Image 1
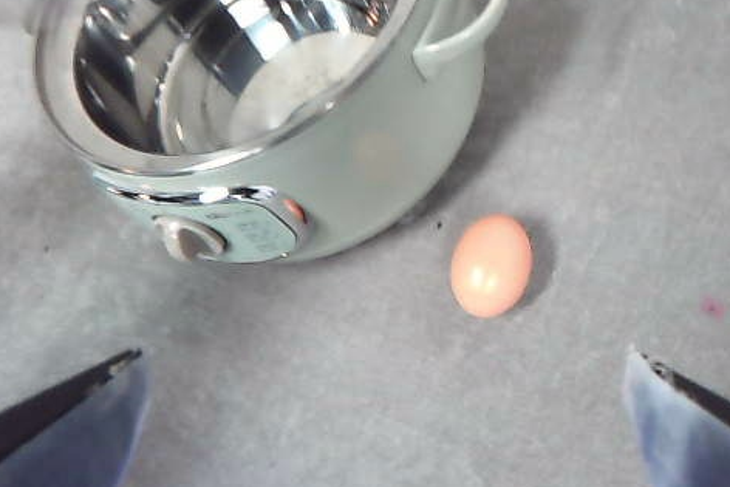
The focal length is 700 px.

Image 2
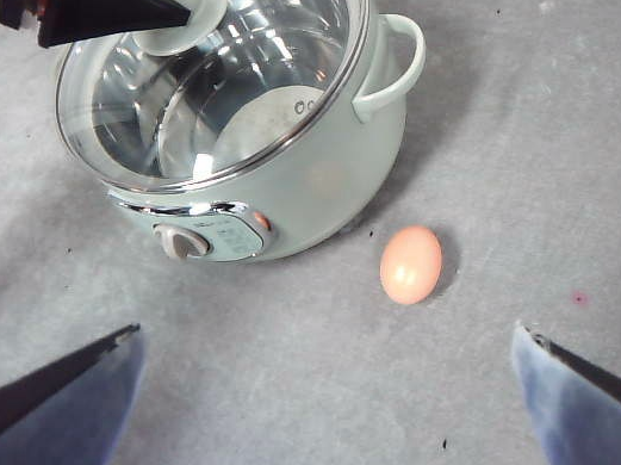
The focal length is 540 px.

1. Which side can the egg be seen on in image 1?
Right.
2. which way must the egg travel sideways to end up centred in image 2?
Left.
